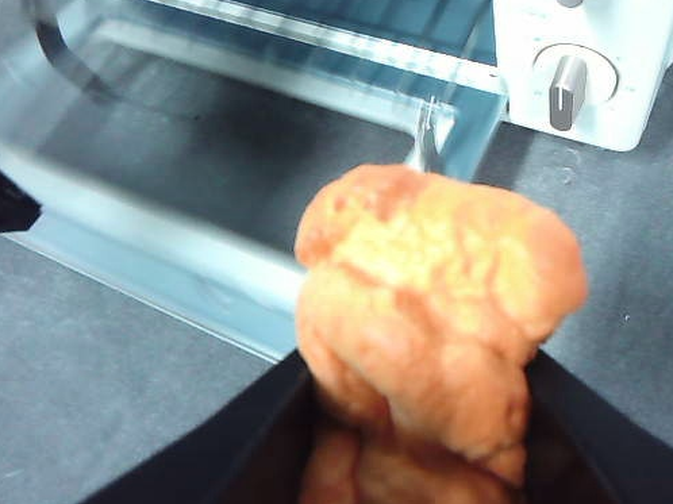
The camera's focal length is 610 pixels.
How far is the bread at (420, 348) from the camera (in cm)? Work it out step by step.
Physical size ≈ 3.8 cm
Edge pixels: (299, 348), (537, 348)
Size in the image = 537 - 299 = 238 px
Distance from the camera = focal length · physical size / size in the image = 610 · 3.8 / 238 = 9.7 cm
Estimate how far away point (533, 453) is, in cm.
10.1
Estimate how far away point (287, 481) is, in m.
0.096
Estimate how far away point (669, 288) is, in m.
0.292
